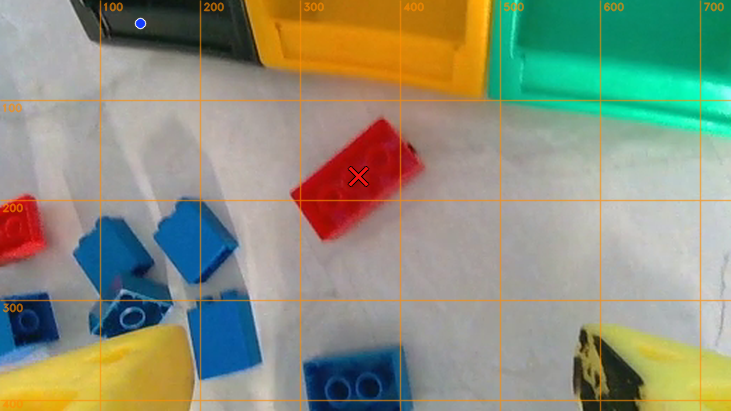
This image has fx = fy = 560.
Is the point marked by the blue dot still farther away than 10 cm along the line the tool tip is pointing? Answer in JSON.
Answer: {"value": true}
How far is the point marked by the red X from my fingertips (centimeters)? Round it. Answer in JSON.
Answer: {"value_cm": 19}
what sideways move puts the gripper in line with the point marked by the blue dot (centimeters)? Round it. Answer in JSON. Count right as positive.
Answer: {"right_cm": -14}
